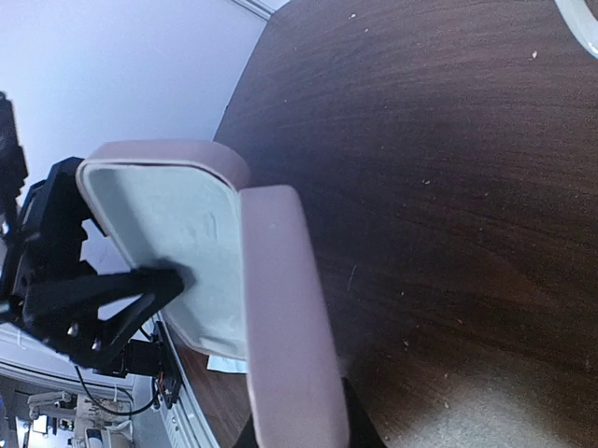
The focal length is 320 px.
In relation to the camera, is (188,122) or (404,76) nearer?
(404,76)

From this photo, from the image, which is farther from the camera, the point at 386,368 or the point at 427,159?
the point at 427,159

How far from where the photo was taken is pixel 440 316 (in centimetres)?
15.7

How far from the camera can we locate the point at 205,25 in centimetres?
60.9

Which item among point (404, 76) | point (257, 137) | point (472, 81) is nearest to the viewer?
point (472, 81)

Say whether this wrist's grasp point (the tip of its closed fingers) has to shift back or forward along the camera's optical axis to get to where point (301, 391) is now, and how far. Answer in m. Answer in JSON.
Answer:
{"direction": "back", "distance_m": 0.037}

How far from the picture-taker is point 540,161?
0.432ft

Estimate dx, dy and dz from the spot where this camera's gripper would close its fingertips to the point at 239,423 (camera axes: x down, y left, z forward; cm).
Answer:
(14.6, 6.5, 17.6)

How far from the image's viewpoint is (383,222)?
210 mm

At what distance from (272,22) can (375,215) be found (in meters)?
0.58

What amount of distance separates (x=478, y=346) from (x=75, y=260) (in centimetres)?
25.0

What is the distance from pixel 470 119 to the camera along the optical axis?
0.17m

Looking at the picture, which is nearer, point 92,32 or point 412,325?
point 412,325

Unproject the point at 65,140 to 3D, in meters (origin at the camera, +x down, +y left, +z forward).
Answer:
(-0.164, 0.479, 0.500)

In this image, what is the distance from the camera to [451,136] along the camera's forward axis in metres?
0.18

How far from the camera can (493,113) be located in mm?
160

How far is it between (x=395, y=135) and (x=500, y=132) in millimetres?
83

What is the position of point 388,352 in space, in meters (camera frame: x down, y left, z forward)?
(0.078, -0.051, 0.175)

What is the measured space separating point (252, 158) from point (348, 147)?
0.19 m

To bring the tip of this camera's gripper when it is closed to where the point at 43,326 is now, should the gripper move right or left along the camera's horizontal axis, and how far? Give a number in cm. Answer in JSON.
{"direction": "left", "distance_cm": 11.5}

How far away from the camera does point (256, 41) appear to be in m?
0.64

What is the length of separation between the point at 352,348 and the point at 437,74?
205mm

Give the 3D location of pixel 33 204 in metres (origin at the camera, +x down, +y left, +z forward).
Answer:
(-0.011, 0.166, 0.146)

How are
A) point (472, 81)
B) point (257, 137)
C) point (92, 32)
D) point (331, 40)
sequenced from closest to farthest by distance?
point (472, 81)
point (331, 40)
point (257, 137)
point (92, 32)

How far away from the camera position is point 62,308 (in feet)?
0.35

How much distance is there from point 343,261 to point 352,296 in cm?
2.9

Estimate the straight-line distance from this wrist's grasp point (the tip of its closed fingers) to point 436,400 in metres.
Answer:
0.09
